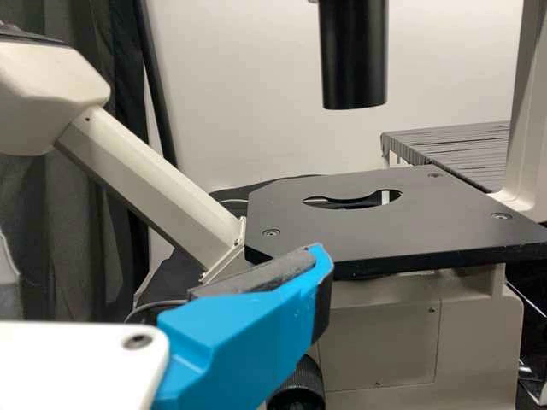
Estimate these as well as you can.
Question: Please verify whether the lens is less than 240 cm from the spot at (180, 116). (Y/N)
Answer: Y

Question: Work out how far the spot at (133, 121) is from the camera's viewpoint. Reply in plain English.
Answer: 113.3 cm.

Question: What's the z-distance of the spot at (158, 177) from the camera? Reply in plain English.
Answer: Depth: 30.3 cm.

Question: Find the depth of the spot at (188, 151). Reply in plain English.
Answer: It's roughly 117.3 cm from the lens.

